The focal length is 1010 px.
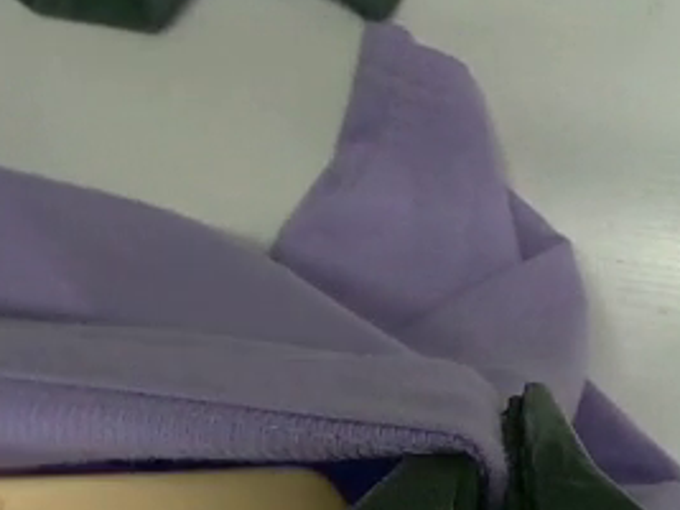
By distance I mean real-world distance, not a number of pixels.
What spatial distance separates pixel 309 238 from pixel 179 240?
0.041 meters

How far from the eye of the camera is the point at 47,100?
0.390 metres

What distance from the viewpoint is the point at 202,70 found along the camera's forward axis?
36.7cm

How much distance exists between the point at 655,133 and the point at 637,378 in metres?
0.077

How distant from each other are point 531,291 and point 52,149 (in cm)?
19.0

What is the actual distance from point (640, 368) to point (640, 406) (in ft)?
0.039

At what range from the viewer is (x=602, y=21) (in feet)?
1.032

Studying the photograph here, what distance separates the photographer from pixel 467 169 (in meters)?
0.319

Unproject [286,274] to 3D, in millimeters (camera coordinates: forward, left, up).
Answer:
(313, 15, -6)

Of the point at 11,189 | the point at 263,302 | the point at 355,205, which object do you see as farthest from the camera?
the point at 11,189

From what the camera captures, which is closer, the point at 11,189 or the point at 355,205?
the point at 355,205

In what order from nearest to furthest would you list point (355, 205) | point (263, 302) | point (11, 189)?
point (263, 302) → point (355, 205) → point (11, 189)

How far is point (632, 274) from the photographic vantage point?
30.6 centimetres

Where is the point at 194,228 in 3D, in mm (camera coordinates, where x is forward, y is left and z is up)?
(334, 45, 9)

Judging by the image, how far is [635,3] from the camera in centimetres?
31.1

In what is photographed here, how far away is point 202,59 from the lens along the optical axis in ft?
1.204

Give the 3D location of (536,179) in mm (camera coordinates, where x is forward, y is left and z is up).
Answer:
(319, -63, 24)

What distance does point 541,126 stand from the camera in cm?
32.0

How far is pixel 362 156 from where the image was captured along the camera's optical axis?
0.334 metres

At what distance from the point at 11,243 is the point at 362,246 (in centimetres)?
11.5

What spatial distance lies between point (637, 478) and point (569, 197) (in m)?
0.090

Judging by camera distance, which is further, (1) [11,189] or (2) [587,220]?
(1) [11,189]
